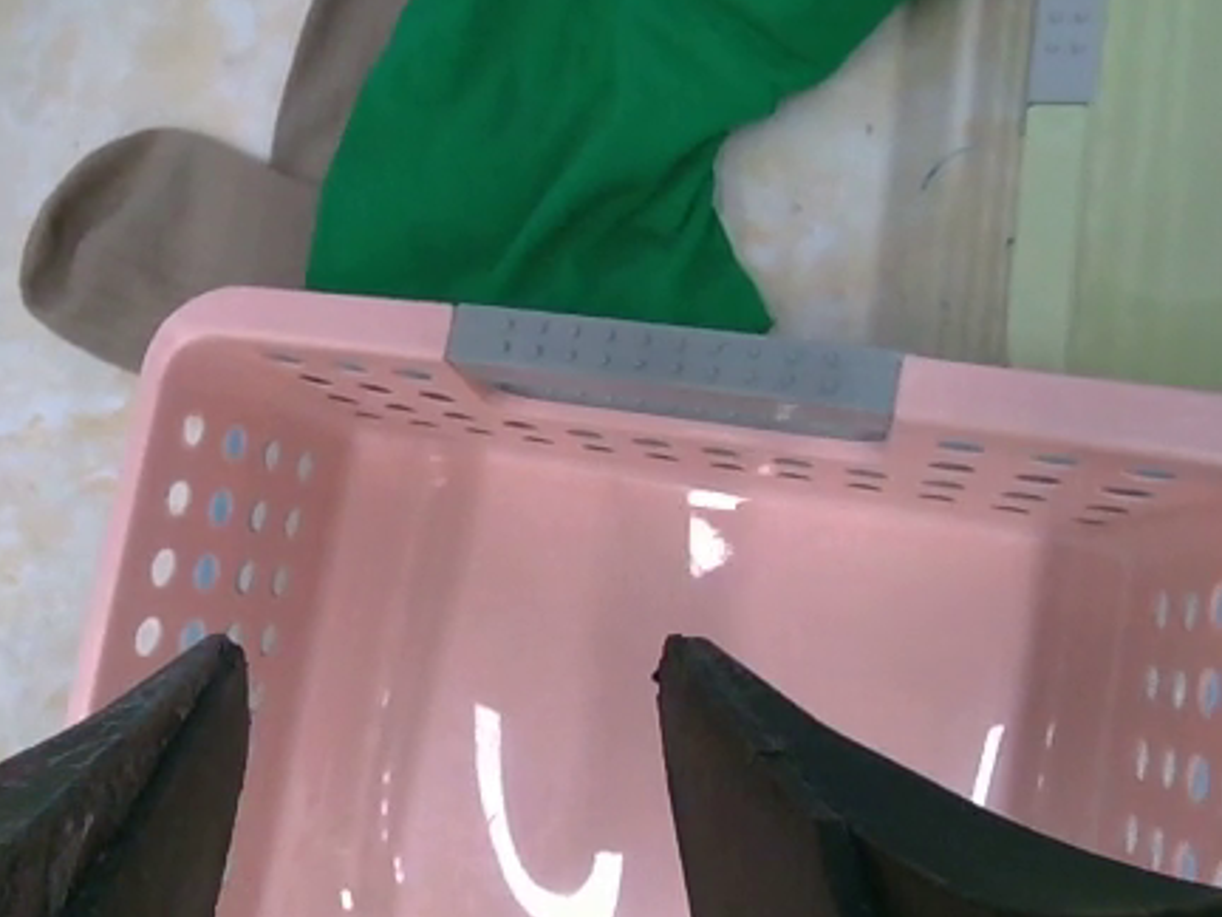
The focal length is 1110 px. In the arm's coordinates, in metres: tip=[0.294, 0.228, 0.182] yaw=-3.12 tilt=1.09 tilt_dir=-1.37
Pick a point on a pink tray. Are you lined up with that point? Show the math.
Pink tray: at (1056, 590)
Spot straight below the gripper: (636, 684)
Offset right in the image ≈ 0.094 m
Offset up in the image ≈ 0.019 m
Image right, in the arm's axes = (cos(yaw), sin(yaw)) = (cos(-3.12), sin(-3.12)) = (-1.000, -0.022)
Image up, in the arm's axes = (-sin(yaw), cos(yaw)) = (0.022, -1.000)
Move = offset right × image right + offset up × image up = 0.094 × (-1.000, -0.022) + 0.019 × (0.022, -1.000) = (-0.094, -0.021) m
New position = tip + move = (0.294, 0.228) + (-0.094, -0.021) = (0.200, 0.207) m
Length of the move = √((-0.094)² + (-0.021)²) = 0.096 m
Lined up (within 0.02 m)? 0.096 ≥ 0.02, so no
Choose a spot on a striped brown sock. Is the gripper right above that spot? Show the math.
Striped brown sock: at (168, 216)
Spot straight below the gripper: (636, 684)
Offset right in the image ≈ -0.152 m
Offset up in the image ≈ 0.150 m
Image right, in the arm's axes = (cos(yaw), sin(yaw)) = (cos(-3.12), sin(-3.12)) = (-1.000, -0.022)
Image up, in the arm's axes = (-sin(yaw), cos(yaw)) = (0.022, -1.000)
Move = offset right × image right + offset up × image up = -0.152 × (-1.000, -0.022) + 0.150 × (0.022, -1.000) = (0.155, -0.147) m
New position = tip + move = (0.294, 0.228) + (0.155, -0.147) = (0.449, 0.081) m
Length of the move = √(0.155² + (-0.147)²) = 0.214 m
Lined up (within 0.02 m)? 0.214 ≥ 0.02, so no
